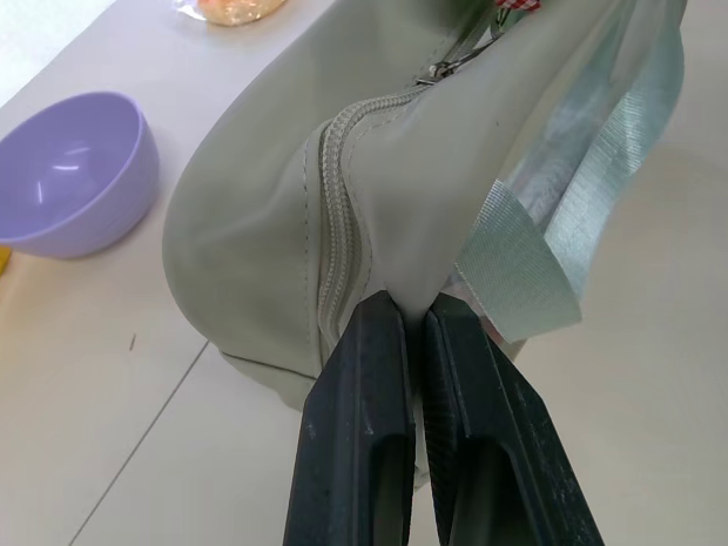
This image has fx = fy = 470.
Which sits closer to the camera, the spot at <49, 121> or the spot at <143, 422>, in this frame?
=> spot at <143, 422>
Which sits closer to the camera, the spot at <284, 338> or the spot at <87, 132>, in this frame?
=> spot at <284, 338>
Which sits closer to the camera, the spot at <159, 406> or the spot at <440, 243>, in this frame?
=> spot at <440, 243>
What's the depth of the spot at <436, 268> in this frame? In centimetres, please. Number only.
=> 8.4
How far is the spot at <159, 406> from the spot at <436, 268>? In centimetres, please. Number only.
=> 23.3
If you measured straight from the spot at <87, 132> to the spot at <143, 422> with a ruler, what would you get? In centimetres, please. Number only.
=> 23.3
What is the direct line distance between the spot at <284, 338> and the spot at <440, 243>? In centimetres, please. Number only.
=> 6.4
